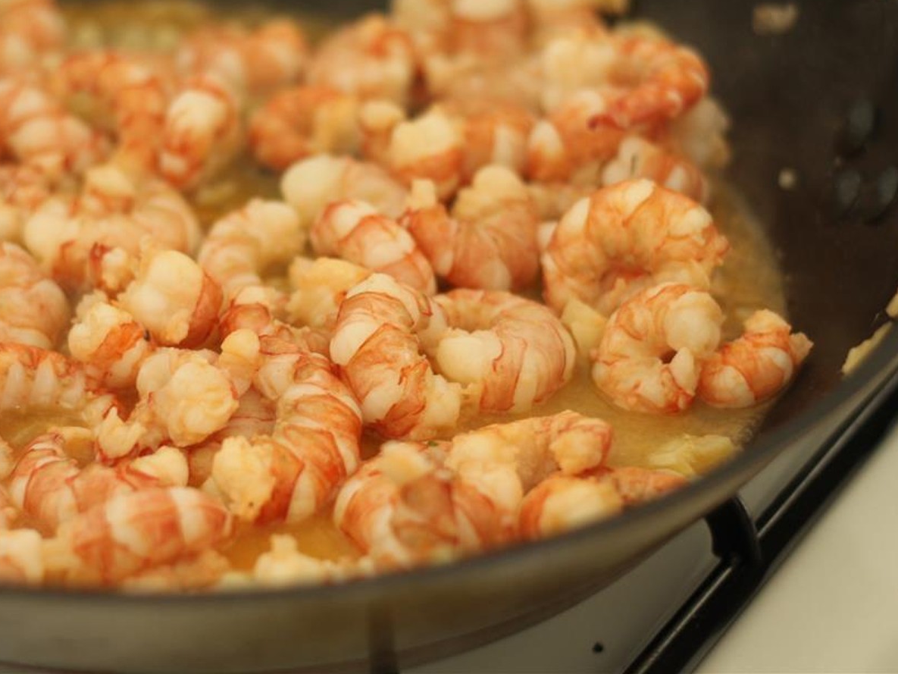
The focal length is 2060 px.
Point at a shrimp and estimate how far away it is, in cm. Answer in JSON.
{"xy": [628, 245], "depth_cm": 49.9}
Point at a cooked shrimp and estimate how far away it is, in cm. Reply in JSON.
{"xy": [139, 534], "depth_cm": 42.0}
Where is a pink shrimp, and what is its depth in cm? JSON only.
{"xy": [293, 441], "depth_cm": 44.6}
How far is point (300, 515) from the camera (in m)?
0.447
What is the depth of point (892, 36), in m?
0.511
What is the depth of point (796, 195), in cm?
54.7
